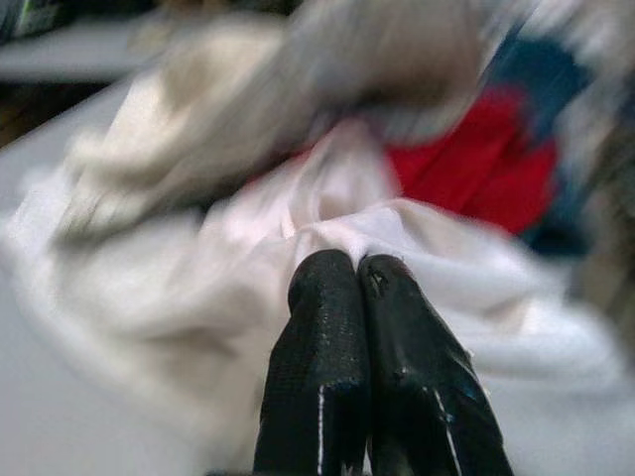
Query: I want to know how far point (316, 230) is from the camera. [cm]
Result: 11.1 cm
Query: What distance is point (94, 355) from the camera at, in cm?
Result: 23.2 cm
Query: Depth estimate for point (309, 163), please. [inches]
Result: 9.1 in
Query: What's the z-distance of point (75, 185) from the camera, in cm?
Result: 32.1 cm
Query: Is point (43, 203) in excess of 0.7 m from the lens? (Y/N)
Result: N
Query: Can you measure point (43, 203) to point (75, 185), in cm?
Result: 3.7 cm
